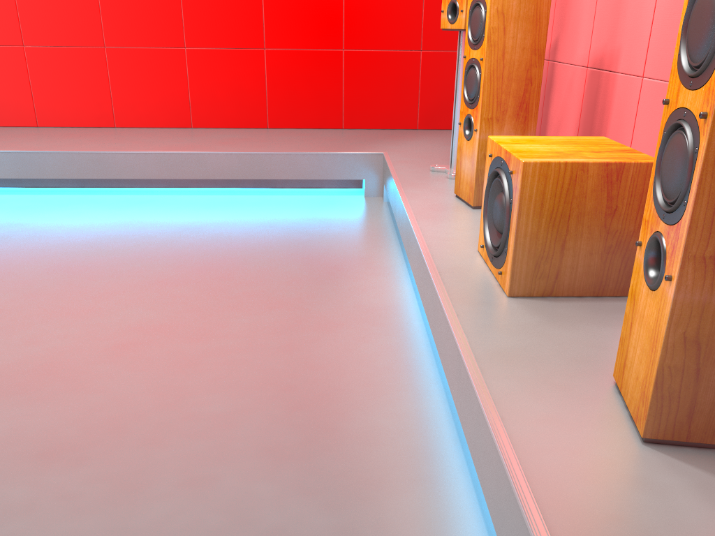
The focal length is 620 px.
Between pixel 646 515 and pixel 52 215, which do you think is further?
pixel 52 215

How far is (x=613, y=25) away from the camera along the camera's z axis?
2.36 metres

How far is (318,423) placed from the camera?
1.52m

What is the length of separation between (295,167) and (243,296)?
138cm

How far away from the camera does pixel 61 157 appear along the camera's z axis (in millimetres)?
3345

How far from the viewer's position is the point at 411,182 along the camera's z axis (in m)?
2.78

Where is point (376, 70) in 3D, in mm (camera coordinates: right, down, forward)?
(120, -1276, 4007)

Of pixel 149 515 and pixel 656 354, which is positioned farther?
pixel 149 515

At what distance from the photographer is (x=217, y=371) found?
1736 mm

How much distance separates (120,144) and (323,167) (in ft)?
3.89

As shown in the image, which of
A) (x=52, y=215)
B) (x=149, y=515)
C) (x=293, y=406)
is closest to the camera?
(x=149, y=515)

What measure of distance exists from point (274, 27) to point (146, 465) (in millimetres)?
3185

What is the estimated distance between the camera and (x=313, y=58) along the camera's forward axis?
3.96 metres

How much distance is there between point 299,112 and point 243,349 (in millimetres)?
2568

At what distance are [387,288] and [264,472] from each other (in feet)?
3.48

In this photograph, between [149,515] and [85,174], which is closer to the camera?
[149,515]

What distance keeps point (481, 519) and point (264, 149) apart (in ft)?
8.57

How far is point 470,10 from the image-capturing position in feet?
7.48

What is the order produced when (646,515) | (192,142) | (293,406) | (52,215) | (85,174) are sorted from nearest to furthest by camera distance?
(646,515) < (293,406) < (52,215) < (85,174) < (192,142)

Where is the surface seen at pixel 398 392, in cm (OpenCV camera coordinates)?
(11, 33, 165)

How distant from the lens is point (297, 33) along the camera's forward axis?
391 centimetres

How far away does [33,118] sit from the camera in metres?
4.04

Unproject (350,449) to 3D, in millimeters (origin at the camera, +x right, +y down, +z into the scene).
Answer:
(-17, 418, 1427)
